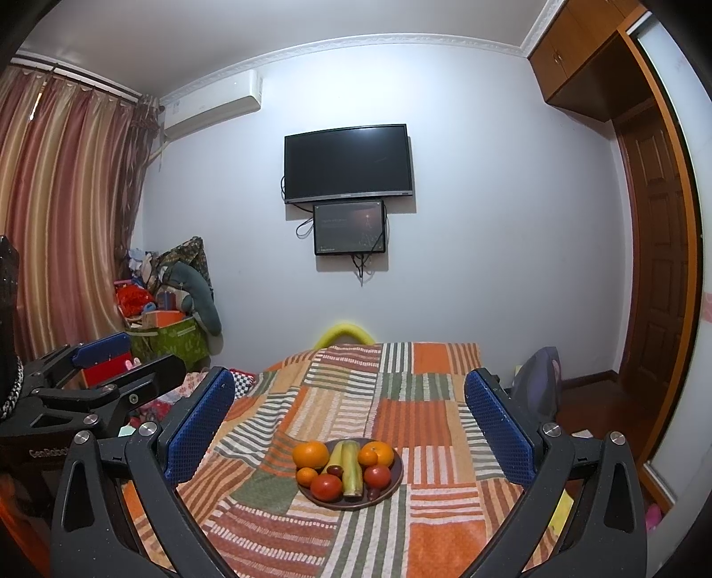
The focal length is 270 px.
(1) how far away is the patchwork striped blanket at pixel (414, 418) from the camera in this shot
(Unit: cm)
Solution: 58.9 centimeters
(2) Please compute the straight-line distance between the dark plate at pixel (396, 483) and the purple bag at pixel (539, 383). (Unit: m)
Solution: 1.296 meters
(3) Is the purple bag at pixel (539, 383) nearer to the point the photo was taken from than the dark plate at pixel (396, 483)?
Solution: no
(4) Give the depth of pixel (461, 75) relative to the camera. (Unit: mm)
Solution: 1260 millimeters
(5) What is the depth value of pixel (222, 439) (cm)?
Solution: 50.0 centimeters
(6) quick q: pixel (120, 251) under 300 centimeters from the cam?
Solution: yes
